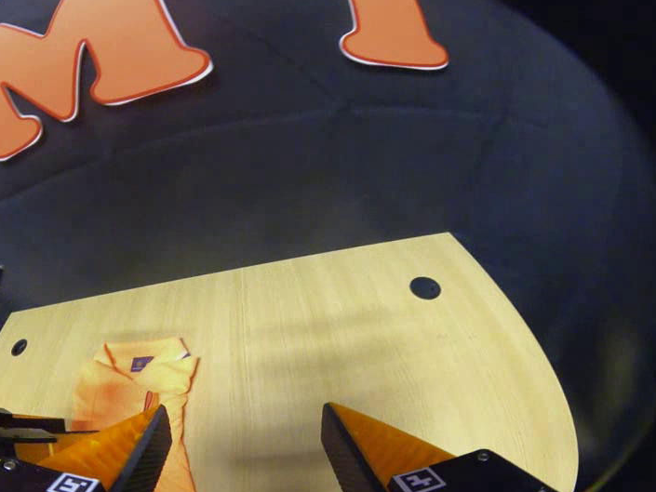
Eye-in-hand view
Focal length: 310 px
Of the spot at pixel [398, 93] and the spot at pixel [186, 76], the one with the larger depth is the spot at pixel [398, 93].
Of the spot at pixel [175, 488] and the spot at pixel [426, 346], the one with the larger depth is the spot at pixel [426, 346].
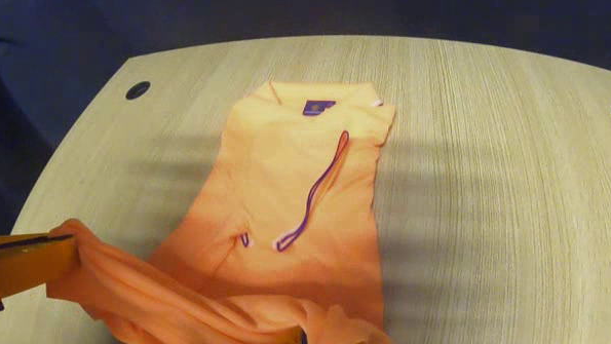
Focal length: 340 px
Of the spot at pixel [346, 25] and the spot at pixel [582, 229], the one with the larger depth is the spot at pixel [346, 25].
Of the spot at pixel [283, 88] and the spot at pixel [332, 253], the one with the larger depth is the spot at pixel [283, 88].
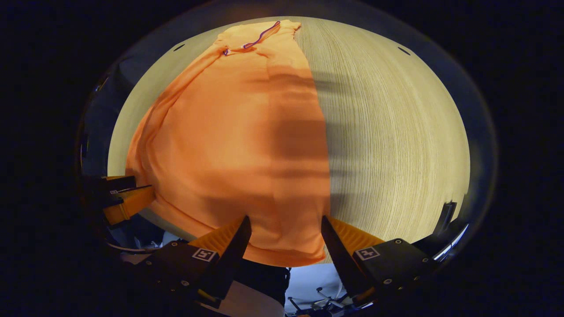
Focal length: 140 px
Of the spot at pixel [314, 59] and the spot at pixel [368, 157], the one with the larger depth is the spot at pixel [314, 59].
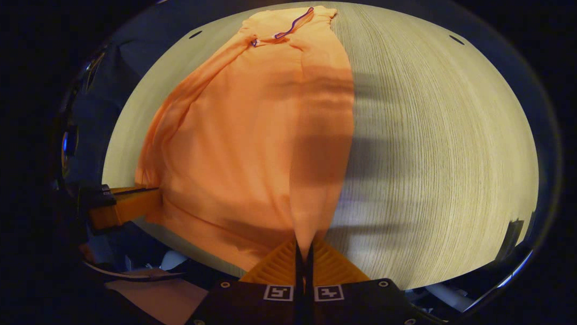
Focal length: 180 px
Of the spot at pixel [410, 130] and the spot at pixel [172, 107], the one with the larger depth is the spot at pixel [172, 107].
